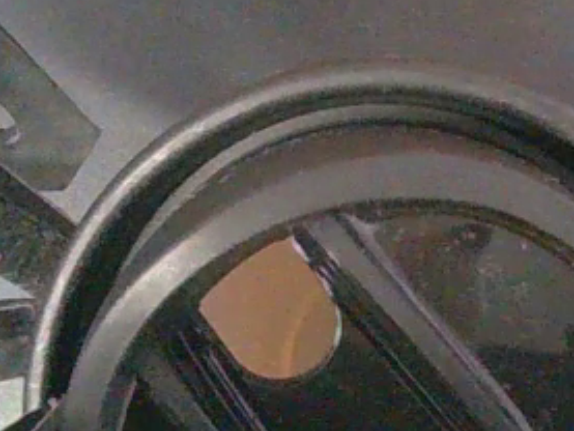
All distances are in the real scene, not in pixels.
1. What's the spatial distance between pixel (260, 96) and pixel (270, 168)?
About 0.5in apart.
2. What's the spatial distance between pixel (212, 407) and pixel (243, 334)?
About 0.4in apart.
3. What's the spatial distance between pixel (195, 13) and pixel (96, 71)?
About 1.4in apart.
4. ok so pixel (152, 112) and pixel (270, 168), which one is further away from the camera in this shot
Pixel (152, 112), it's more distant.
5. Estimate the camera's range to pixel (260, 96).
3.9in, roughly.
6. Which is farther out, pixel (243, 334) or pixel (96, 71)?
Pixel (96, 71) is the farther one.
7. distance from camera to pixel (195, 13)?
Somewhere near 9.7in.
